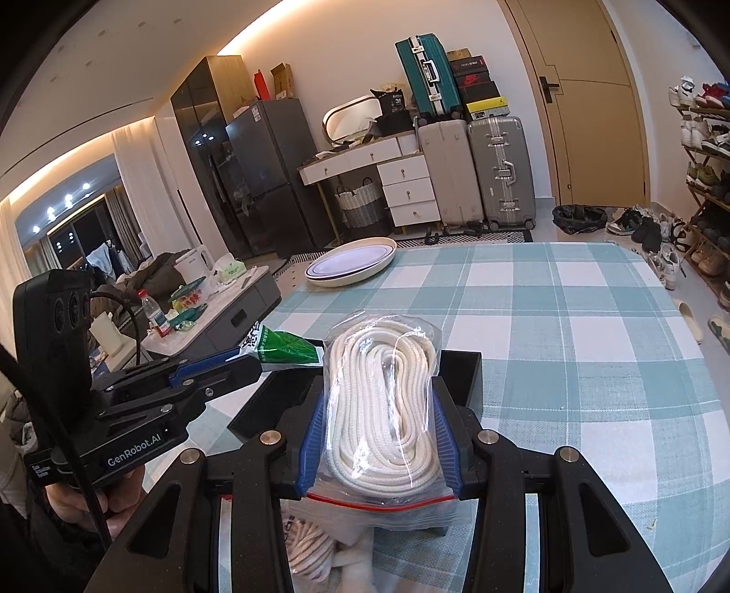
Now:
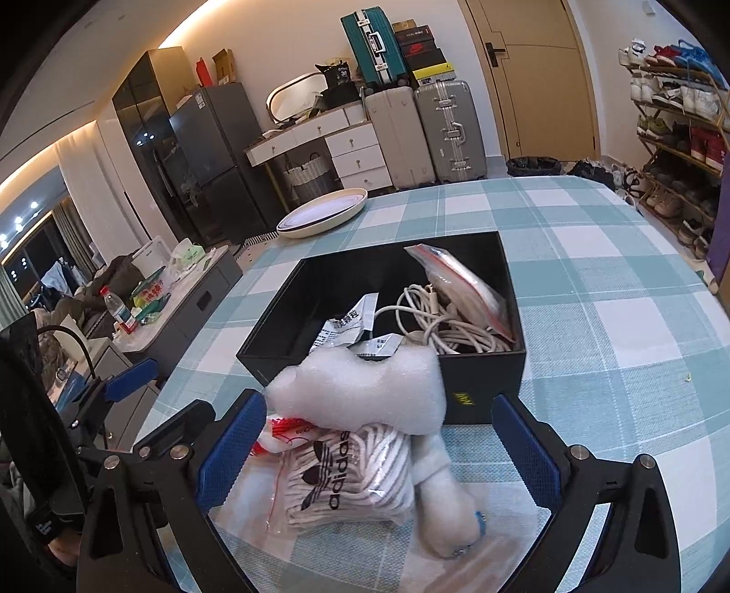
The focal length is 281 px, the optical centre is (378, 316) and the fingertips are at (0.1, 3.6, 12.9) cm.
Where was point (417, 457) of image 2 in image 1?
[340, 550]
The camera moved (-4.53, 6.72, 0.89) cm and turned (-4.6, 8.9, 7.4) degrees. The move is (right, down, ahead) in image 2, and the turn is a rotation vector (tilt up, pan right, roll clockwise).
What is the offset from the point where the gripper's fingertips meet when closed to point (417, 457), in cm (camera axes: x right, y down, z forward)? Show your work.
Same point in image 1: (340, 550)
Lens distortion: significant, but it mostly cancels in the depth
Corrected for the turn = (340, 550) rotated by (4.6, -8.9, -7.4) degrees = (327, 525)
Disparity in x = 327 - 417 = -90 px
Pixels from centre = 327 - 378 = -51 px
Depth = (focal length * move right - pixels from centre * move ahead) / disparity = (281 * (-4.53) - (-51) * 0.89) / (-90) = (-1272.93 - (-45.39)) / (-90) = -1227.54 / (-90) = 13.6 cm
Right of the camera ≈ 2.1 cm
Down from the camera ≈ 7.6 cm
From the fingertips = (right, down, depth) - fingertips = (2.1, 7.6, 13.6) - (0.1, 3.6, 12.9) = (2.0, 4.0, 0.7) cm
Would the fingertips close on that exact spot? no
